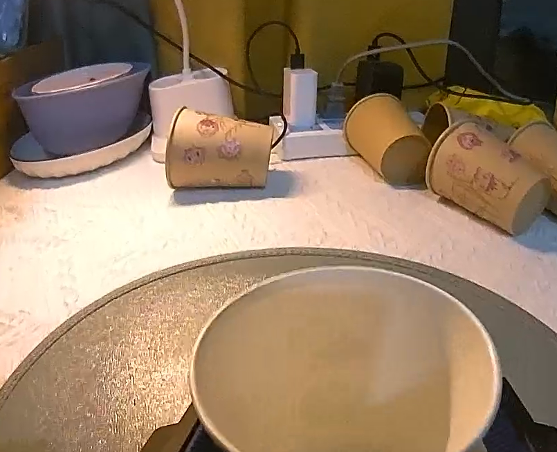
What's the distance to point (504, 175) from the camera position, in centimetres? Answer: It's 27 centimetres away.
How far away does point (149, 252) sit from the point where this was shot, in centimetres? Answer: Around 29 centimetres.
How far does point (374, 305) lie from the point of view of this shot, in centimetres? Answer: That's 12 centimetres.
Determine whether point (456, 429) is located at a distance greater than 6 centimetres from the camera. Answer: Yes.
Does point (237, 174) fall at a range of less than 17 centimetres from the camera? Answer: No.
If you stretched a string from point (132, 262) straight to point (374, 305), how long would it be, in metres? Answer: Looks like 0.20 metres.
